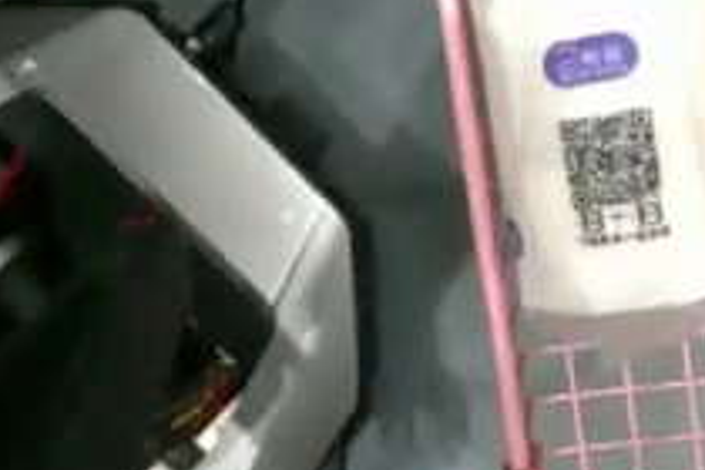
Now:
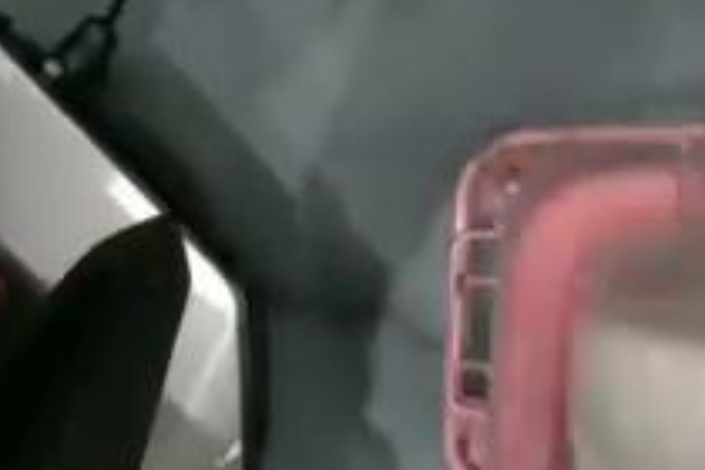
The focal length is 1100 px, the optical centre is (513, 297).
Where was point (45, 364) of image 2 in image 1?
on the gripper
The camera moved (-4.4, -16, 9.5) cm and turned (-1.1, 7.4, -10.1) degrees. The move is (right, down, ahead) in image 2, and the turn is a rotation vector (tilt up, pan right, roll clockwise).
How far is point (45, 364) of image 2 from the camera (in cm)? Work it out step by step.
Same point in image 1: it moves with the camera, so can't triangulate
Depth ≈ 10.3 cm
